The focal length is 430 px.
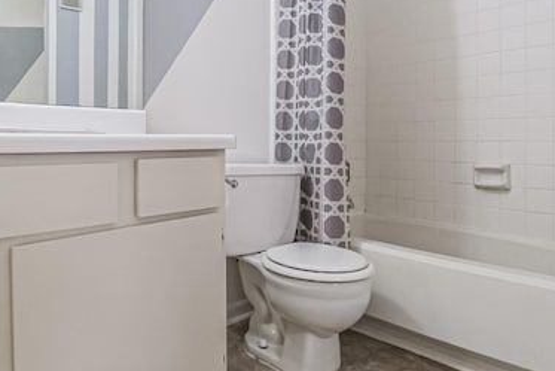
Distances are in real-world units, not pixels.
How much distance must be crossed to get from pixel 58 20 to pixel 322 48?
1.01 meters

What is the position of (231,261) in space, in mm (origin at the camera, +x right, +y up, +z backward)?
(-211, -330, -1956)

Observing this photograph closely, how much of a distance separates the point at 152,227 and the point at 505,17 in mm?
1891

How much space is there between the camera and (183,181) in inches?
42.5

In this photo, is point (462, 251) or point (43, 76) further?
point (462, 251)

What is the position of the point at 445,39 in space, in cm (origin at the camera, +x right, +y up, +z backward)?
(87, 76, -218)

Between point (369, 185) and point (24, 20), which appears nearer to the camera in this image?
point (24, 20)

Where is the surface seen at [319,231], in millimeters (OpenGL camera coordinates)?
(168, -182, -1805)

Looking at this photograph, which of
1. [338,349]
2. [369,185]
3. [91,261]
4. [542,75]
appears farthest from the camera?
[369,185]

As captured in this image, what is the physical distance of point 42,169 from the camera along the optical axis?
2.72ft

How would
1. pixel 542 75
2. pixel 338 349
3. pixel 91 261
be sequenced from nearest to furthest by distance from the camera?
1. pixel 91 261
2. pixel 338 349
3. pixel 542 75

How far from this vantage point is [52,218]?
2.79 ft

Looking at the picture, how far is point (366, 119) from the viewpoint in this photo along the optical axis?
8.37 ft

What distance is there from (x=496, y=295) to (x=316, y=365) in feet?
2.06

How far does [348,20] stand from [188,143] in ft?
5.71

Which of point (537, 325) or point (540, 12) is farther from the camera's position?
point (540, 12)

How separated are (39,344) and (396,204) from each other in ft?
6.46

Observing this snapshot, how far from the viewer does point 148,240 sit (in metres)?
1.02

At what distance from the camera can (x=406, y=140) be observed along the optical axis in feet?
7.80

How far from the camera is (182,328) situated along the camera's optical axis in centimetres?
110

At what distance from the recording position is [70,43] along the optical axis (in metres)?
1.42

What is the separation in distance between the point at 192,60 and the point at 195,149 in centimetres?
80

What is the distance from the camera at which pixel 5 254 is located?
802 millimetres
